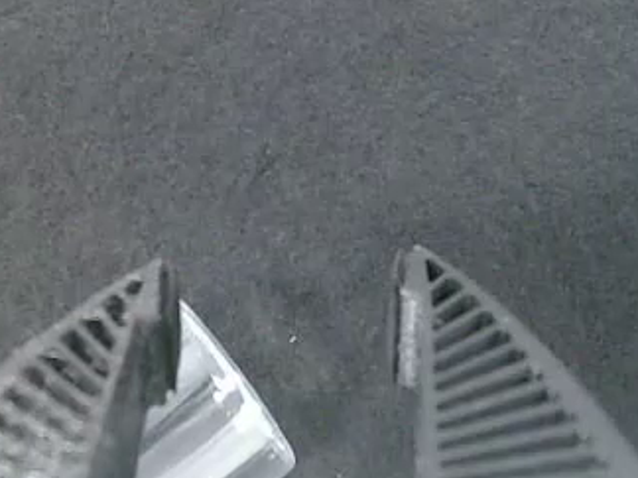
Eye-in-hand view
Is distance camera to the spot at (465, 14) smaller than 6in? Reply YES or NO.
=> NO
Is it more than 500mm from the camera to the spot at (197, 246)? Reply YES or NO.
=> NO
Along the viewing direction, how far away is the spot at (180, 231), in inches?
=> About 8.5in
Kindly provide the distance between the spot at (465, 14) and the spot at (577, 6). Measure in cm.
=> About 2.8cm
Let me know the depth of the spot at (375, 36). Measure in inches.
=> About 9.2in
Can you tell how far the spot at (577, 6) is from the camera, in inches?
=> About 9.2in
